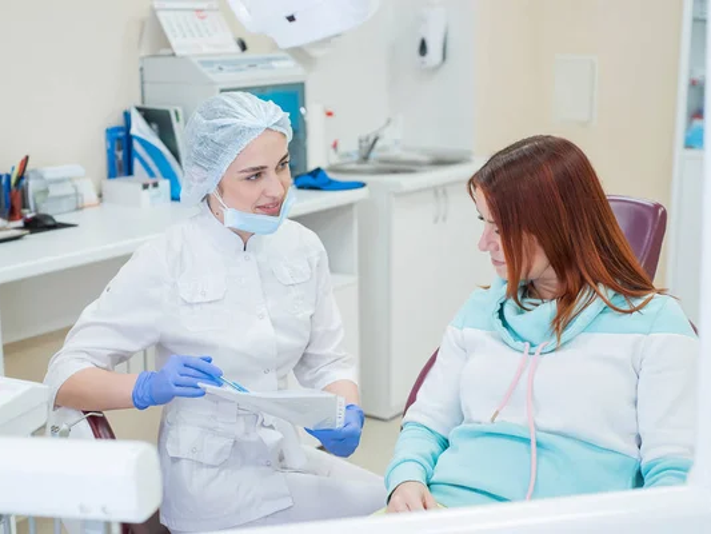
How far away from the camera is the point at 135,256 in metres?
1.78

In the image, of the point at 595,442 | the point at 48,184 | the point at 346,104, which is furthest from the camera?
the point at 346,104

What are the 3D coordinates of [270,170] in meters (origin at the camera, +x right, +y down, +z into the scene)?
(-0.16, -0.18, 1.86)

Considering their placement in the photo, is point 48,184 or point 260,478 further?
point 48,184

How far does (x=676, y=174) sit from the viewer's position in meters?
4.04

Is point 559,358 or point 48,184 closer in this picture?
point 559,358

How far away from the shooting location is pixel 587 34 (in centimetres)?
457

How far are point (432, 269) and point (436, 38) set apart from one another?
3.42ft

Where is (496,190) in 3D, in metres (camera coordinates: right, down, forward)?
(0.22, -0.12, 1.54)

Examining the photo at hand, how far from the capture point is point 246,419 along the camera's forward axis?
1.78m

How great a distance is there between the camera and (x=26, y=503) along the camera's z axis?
1.69 ft

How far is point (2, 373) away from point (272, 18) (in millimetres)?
1155

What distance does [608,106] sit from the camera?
457cm

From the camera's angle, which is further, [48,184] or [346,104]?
[346,104]

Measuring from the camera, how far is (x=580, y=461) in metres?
1.47

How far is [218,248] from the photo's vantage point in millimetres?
1844

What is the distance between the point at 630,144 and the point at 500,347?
3.22m

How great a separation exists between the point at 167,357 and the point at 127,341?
4.3 inches

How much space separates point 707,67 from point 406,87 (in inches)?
151

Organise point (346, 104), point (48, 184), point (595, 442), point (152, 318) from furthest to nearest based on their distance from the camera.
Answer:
point (346, 104) → point (48, 184) → point (152, 318) → point (595, 442)

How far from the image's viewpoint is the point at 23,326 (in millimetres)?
2867

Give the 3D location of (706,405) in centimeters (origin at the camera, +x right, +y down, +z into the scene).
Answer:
(19, 7, 53)

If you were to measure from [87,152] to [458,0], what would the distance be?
1.80 m
